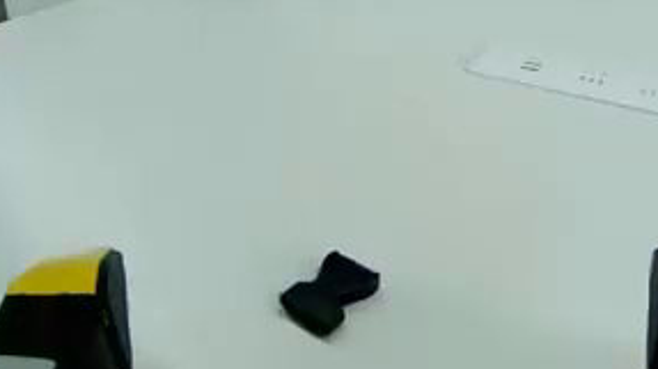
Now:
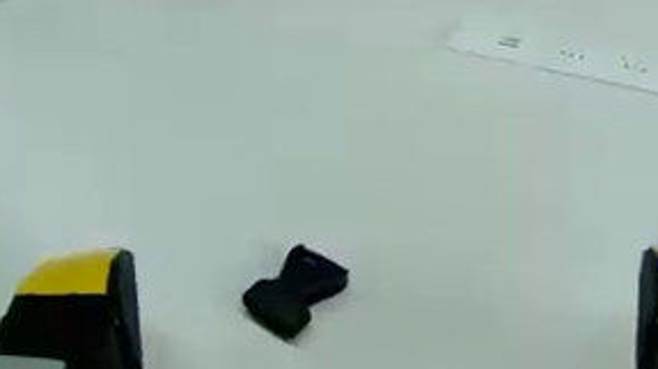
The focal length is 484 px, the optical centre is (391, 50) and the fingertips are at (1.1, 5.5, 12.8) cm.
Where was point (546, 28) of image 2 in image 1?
[568, 53]
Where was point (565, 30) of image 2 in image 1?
[586, 55]
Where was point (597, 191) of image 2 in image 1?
[612, 207]
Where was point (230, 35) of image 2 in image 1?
[260, 56]
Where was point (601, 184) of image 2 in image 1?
[617, 200]
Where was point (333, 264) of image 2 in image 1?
[365, 269]
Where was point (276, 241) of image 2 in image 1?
[310, 250]
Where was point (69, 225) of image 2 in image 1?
[87, 229]
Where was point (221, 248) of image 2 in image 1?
[257, 253]
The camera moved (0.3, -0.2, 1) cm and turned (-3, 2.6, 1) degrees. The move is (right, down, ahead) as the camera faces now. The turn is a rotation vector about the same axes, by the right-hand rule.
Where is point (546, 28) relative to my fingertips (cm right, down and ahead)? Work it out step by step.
Same point in image 1: (568, 53)
Lens distortion: small
Without the rotation = (568, 53) rotated by (3, -2.6, -1) degrees = (543, 25)
Parallax in x = 543 - 546 = -3 px, too small to triangulate
Depth ~ 34.0 cm
Right of the camera ~ 11.3 cm
Down from the camera ~ -1.6 cm
Offset = (right, down, depth) - fingertips = (11.3, -1.6, 34.0) - (1.1, 5.5, 12.8) = (10.2, -7.1, 21.2) cm
If I closed now, would that point be between the fingertips? no
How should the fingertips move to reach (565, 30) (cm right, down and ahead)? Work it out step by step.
Same point in image 1: (586, 55)
Lens distortion: small
Without the rotation = (586, 55) rotated by (3, -2.6, -1) degrees = (561, 27)
Parallax in x = 561 - 565 = -4 px, too small to triangulate
Depth ~ 33.8 cm
Right of the camera ~ 12.7 cm
Down from the camera ~ -1.5 cm
Offset = (right, down, depth) - fingertips = (12.7, -1.5, 33.8) - (1.1, 5.5, 12.8) = (11.6, -7.0, 21.0) cm
If I closed now, would that point be between the fingertips? no
